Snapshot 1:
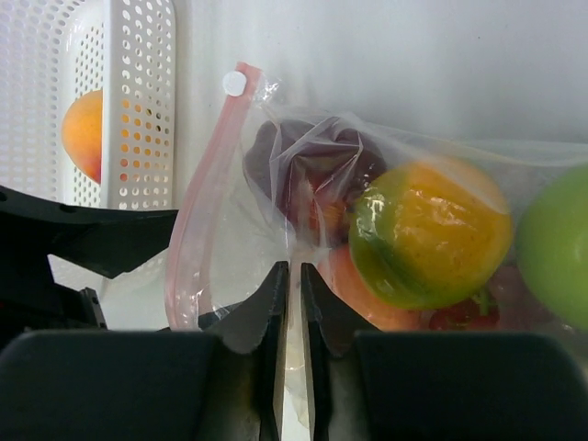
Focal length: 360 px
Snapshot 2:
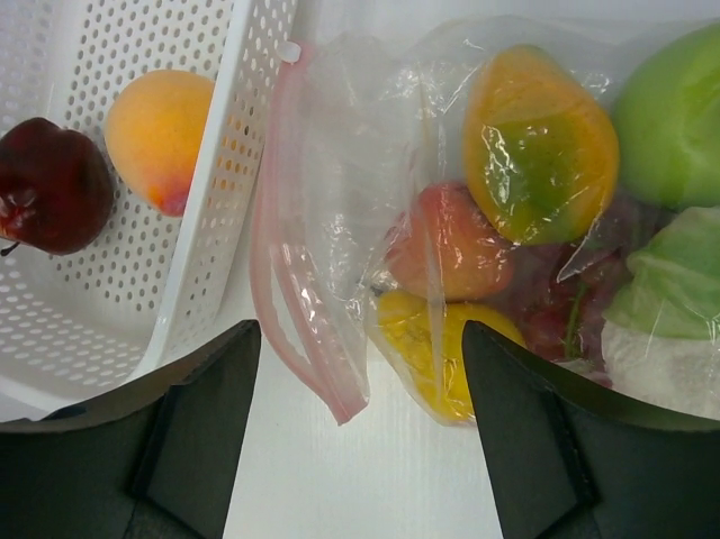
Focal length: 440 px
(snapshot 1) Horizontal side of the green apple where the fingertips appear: left
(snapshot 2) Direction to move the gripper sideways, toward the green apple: right.
